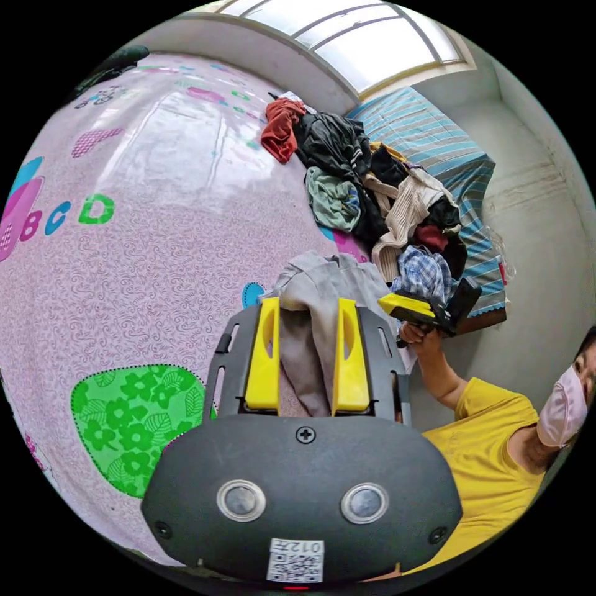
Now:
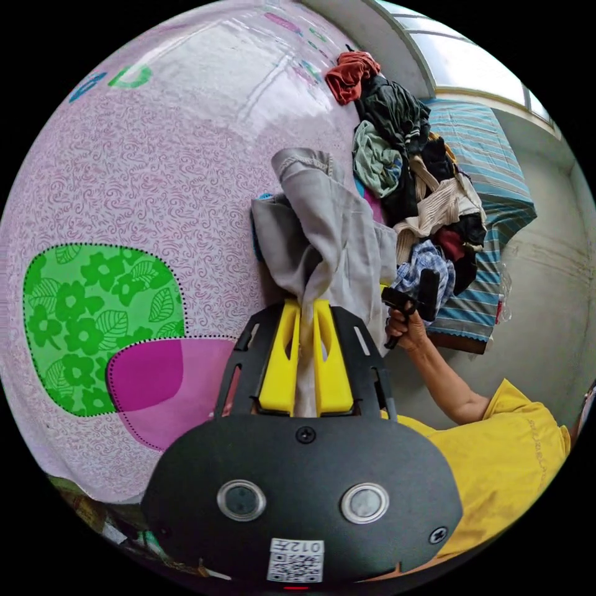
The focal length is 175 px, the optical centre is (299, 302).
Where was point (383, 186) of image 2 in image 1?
[348, 219]
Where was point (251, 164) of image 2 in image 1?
[227, 265]
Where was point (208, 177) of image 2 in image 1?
[198, 290]
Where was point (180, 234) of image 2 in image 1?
[191, 343]
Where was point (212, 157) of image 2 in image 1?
[194, 271]
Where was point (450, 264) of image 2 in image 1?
[438, 256]
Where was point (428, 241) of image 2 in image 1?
[409, 247]
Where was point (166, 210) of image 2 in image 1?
[174, 328]
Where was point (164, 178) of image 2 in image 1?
[163, 302]
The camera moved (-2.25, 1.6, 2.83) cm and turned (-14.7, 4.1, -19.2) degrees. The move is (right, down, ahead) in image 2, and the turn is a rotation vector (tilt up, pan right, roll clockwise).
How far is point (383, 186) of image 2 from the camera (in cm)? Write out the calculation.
Match in image 1: (348, 219)
Lens distortion: too large to triangulate
Depth ≈ 35.3 cm
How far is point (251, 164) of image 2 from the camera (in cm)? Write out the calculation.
Match in image 1: (227, 265)
Lens distortion: too large to triangulate
Depth ≈ 13.0 cm
